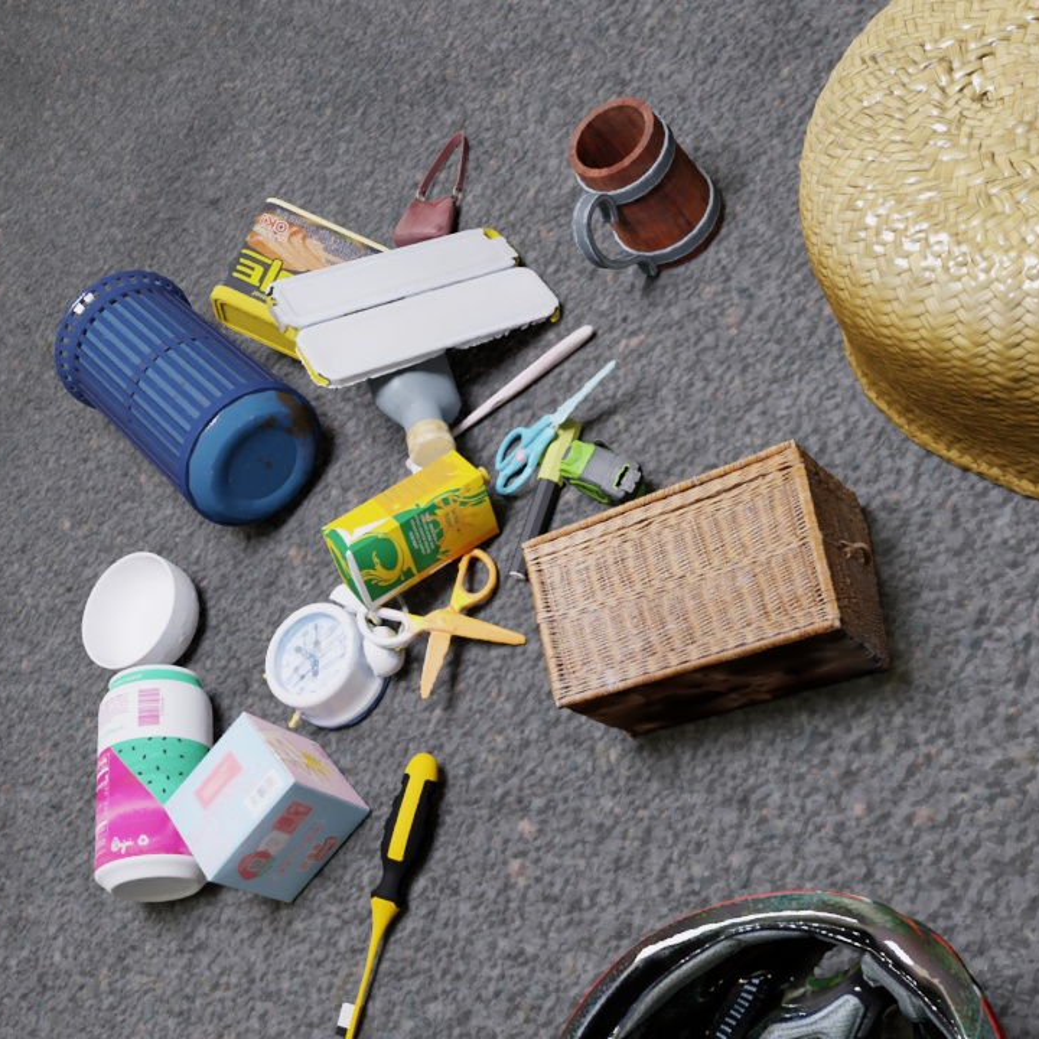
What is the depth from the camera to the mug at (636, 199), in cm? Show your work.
Opposite edges: (647, 105), (648, 278)
Actual size across the line of sight: about 12.6 cm
Apparent size = sqrt((648 - 647)^2 + (278 - 105)^2) = 173 px
Focal length: about 1320 px
Distance = focal length * actual size / apparent size = 1320 * 12.6 / 173 = 96.1 cm
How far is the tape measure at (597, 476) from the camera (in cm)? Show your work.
Opposite edges: (567, 451), (641, 493)
Actual size across the line of sight: about 5.9 cm
Apparent size = sqrt((641 - 567)^2 + (493 - 451)^2) = 85 px
Distance = focal length * actual size / apparent size = 1320 * 5.9 / 85 = 91.6 cm
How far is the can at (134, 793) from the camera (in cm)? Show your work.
Opposite edges: (156, 664), (150, 903)
Actual size across the line of sight: about 18.3 cm
Apparent size = sqrt((156 - 150)^2 + (903 - 664)^2) = 239 px
Distance = focal length * actual size / apparent size = 1320 * 18.3 / 239 = 101.1 cm
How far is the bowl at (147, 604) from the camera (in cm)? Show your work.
Opposite edges: (82, 612), (200, 612)
Actual size across the line of sight: about 10.0 cm
Apparent size = 200 - 82 = 118 px
Distance = focal length * actual size / apparent size = 1320 * 10.0 / 118 = 111.9 cm
